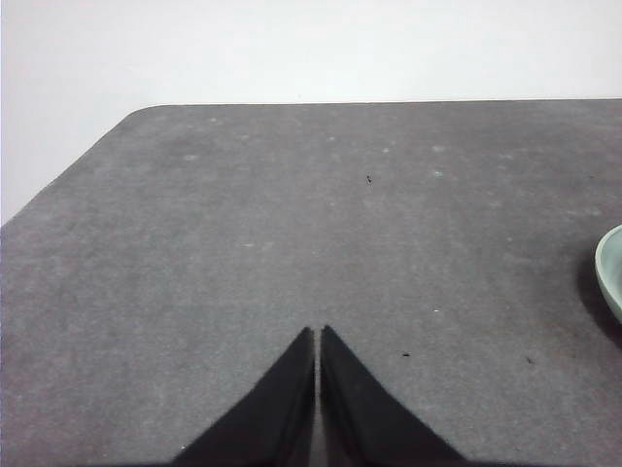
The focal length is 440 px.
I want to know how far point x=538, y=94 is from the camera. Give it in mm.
696
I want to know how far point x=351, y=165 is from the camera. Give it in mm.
504
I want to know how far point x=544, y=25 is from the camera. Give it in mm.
642
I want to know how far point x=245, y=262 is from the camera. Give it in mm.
352
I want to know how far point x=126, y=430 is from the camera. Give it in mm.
230
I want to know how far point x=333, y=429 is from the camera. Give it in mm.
101
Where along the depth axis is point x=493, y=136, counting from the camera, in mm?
573
